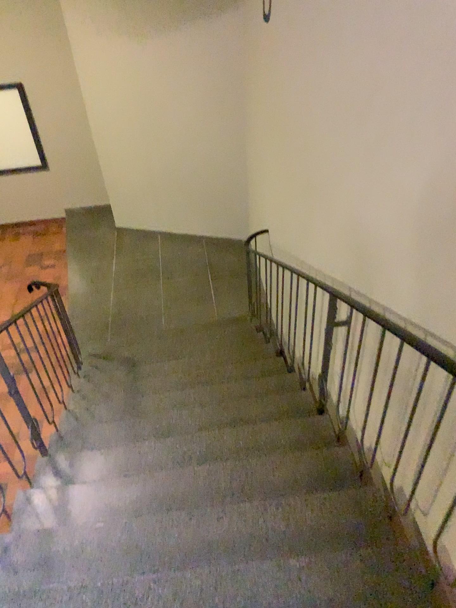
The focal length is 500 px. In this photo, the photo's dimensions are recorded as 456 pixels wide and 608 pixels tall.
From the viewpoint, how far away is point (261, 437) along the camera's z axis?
9.00 feet

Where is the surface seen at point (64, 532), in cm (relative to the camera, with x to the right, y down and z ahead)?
(-69, 99, 212)

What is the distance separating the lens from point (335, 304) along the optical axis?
8.85 ft

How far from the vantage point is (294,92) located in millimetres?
3125

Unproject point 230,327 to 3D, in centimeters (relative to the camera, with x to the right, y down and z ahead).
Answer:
(3, 29, 477)

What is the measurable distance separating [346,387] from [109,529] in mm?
1426

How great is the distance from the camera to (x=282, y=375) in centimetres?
364

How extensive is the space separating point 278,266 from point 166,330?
63.3 inches

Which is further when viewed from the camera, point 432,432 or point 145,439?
point 145,439

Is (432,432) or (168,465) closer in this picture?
(432,432)

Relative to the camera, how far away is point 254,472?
7.87ft

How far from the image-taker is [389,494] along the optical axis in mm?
2154

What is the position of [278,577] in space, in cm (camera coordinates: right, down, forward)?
(17, 96, 173)

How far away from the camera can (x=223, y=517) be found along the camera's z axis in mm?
2084

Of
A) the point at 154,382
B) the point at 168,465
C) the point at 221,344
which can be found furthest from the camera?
the point at 221,344

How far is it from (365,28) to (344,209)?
0.82 meters

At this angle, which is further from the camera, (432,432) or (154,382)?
(154,382)

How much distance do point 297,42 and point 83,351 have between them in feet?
10.2

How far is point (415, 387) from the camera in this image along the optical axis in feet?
6.16

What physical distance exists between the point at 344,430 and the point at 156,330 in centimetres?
253

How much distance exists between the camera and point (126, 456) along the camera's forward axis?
8.87 feet

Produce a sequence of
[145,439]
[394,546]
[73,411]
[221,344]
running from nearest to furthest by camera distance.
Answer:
[394,546]
[145,439]
[73,411]
[221,344]

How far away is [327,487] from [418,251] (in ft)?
3.80
